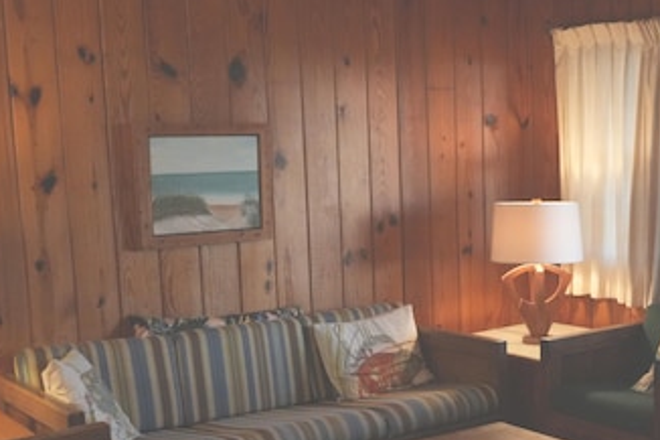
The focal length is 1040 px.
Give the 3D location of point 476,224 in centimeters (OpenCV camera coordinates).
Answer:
(73, 2, 519)

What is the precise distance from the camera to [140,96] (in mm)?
4231

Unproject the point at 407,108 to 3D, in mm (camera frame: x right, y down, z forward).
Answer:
(368, -519, 4923)

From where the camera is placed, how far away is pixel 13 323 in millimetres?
3992

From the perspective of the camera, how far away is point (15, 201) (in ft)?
13.1

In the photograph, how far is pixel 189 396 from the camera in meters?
4.05

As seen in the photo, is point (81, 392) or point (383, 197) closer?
point (81, 392)

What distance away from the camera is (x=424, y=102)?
4979mm

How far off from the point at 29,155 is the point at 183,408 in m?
1.09

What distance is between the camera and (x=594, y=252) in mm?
4933

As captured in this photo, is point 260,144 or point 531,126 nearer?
point 260,144

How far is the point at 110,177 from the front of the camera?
165 inches

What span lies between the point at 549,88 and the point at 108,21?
2.18m

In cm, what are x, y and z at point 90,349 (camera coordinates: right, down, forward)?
(-89, 49, 399)

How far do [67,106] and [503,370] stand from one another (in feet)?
6.57

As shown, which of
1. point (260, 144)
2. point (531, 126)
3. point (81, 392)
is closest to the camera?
point (81, 392)

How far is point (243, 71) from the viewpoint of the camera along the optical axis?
445 cm

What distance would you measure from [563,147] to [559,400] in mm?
1382

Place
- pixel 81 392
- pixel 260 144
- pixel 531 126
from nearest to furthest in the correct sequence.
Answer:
pixel 81 392 < pixel 260 144 < pixel 531 126

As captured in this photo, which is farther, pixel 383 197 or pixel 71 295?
pixel 383 197

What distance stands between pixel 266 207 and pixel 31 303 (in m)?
1.02

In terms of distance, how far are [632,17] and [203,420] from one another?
2.62m

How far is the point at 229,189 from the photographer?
174 inches
